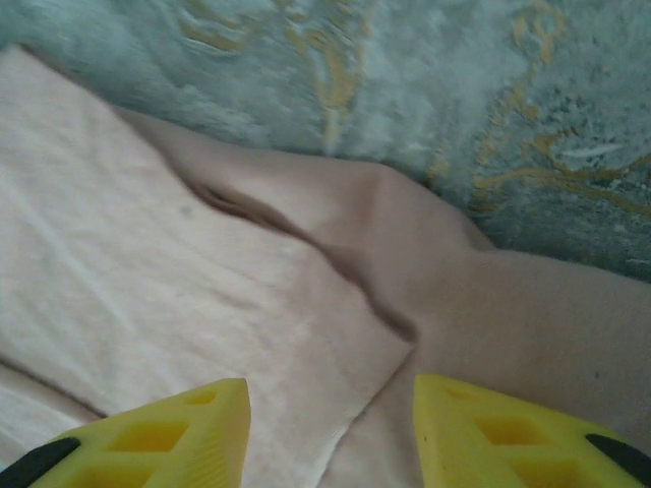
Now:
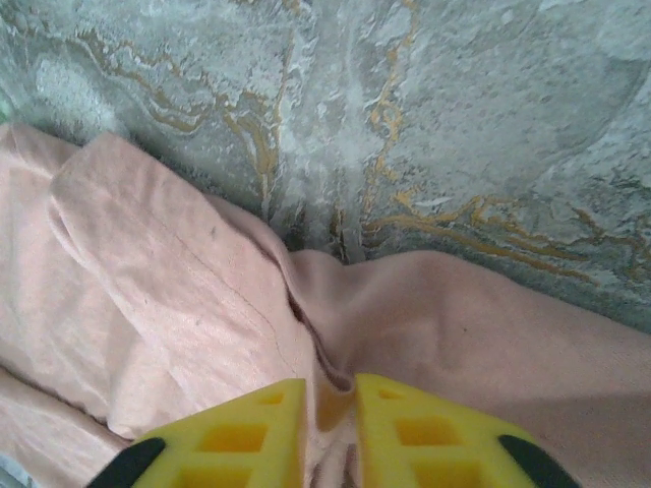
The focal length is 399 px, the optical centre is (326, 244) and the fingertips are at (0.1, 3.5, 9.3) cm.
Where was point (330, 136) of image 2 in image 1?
[442, 56]
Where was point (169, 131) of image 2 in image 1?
[203, 51]
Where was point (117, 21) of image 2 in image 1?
out of view
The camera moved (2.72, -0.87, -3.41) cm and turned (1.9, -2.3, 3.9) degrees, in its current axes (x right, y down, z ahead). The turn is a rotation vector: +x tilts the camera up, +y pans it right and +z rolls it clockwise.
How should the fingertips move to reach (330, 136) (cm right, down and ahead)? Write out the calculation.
Match in image 1: (442, 56)
Lens distortion: small
Corrected for the turn = (442, 56) rotated by (-1.9, 2.3, -3.9) degrees = (445, 62)
Disparity in x = 445 - 330 = 115 px
Pixels from centre = 445 - 326 = 119 px
Depth = (focal length · move right - pixels from centre · move ahead) / disparity = (399 · 2.72 - 119 · (-3.41)) / 115 = (1085.28 - (-405.79)) / 115 = 1491.07 / 115 = 13.0 cm
Right of the camera = (x - centre x) · depth / focal length = (330 - 326) · 13.0 / 399 = 0.1 cm
Down from the camera = (y - centre y) · depth / focal length = (136 - 244) · 13.0 / 399 = -3.5 cm
From the fingertips = (right, down, depth) - fingertips = (0.1, -3.5, 13.0) - (0.1, 3.5, 9.3) = (0.0, -7.0, 3.7) cm
Between the fingers? no
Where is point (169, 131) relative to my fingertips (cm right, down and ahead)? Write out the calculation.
Match in image 1: (203, 51)
Lens distortion: small
Corrected for the turn = (203, 51) rotated by (-1.9, 2.3, -3.9) degrees = (210, 77)
Disparity in y = 77 - 131 = -54 px
Pixels from centre = 77 - 244 = -167 px
Depth = (focal length · move down - pixels from centre · move ahead) / disparity = (399 · (-0.87) - (-167) · (-3.41)) / (-54) = (-347.13 - 569.47) / (-54) = -916.6 / (-54) = 17.0 cm
Right of the camera = (x - centre x) · depth / focal length = (169 - 326) · 17.0 / 399 = -6.7 cm
Down from the camera = (y - centre y) · depth / focal length = (131 - 244) · 17.0 / 399 = -4.8 cm
From the fingertips = (right, down, depth) - fingertips = (-6.7, -4.8, 17.0) - (0.1, 3.5, 9.3) = (-6.8, -8.3, 7.7) cm
Between the fingers? no
